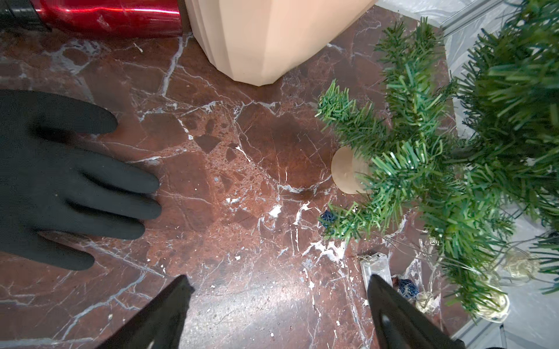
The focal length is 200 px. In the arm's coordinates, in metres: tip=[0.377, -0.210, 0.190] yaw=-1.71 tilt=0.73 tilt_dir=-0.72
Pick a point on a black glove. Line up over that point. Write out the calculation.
Black glove: pixel (68, 189)
Where the gripper would land: (218, 232)
Error right in the picture ≈ -0.136 m
Error up in the picture ≈ 0.048 m
Picture right, in the arm's axes = (cos(yaw), sin(yaw)) = (cos(-1.71), sin(-1.71)) = (-0.139, -0.990)
Picture up, in the arm's axes = (-sin(yaw), cos(yaw)) = (0.990, -0.139)
Move = error right × picture right + error up × picture up = -0.136 × (-0.139, -0.990) + 0.048 × (0.990, -0.139) = (0.066, 0.128) m
Goal = tip + move = (0.377, -0.210) + (0.066, 0.128) = (0.443, -0.082) m
Distance to move = √(0.066² + 0.128²) = 0.144 m
Lined up to begin with (within 0.02 m)? 0.144 ≥ 0.02, so no
